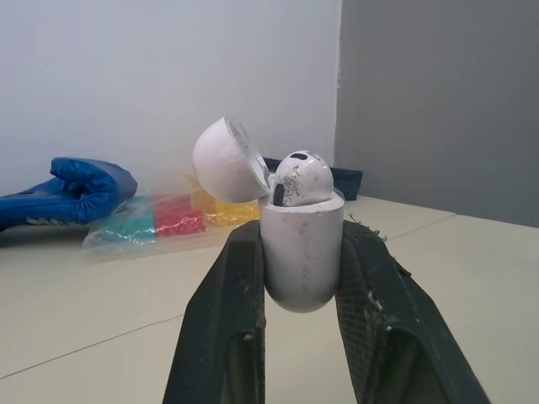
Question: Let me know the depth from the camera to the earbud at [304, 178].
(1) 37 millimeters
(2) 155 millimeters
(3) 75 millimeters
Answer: 3

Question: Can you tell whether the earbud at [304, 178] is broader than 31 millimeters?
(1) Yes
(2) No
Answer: 2

